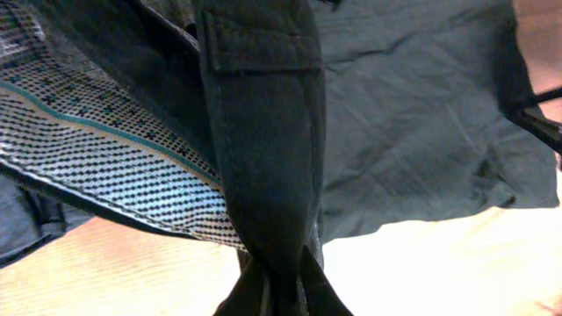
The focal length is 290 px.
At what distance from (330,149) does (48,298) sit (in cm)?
34.2

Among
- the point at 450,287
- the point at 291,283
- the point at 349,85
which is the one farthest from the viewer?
the point at 450,287

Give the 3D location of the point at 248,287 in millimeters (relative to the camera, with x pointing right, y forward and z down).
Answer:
(-8, 64, 29)

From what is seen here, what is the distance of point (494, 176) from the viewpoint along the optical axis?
13.05 inches

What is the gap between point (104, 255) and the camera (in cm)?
30.1

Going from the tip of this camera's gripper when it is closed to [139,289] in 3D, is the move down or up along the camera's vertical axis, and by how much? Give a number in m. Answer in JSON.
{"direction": "down", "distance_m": 0.110}

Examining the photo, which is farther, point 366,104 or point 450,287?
point 450,287

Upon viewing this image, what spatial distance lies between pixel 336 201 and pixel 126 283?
24.8 centimetres

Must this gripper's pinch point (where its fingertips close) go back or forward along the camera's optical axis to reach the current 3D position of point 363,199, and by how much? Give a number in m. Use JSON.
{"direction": "forward", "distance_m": 0.225}

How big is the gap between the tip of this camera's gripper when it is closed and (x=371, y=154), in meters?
0.240

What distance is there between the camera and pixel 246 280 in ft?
0.221

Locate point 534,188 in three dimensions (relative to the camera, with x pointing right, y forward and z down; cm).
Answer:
(30.2, 34.0, 3.6)

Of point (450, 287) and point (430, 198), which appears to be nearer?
point (430, 198)

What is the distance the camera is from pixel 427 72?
0.987 ft

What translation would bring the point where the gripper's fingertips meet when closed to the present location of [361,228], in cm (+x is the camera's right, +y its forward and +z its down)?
(9.1, 23.2, 4.7)

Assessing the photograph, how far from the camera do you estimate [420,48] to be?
29.5 cm

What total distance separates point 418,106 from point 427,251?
0.174 meters

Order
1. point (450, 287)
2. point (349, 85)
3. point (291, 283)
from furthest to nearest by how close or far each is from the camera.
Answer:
point (450, 287), point (349, 85), point (291, 283)

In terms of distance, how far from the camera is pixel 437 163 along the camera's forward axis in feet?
1.056

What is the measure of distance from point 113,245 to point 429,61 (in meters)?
0.387

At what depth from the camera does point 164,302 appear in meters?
0.318

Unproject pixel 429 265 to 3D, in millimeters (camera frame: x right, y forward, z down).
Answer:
(179, 346, 131)

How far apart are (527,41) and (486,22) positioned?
2.13 inches

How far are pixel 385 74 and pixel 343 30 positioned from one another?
0.062 metres

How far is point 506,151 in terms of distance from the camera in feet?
1.073

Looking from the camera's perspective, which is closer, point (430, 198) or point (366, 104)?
point (366, 104)

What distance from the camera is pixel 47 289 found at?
11.86 inches
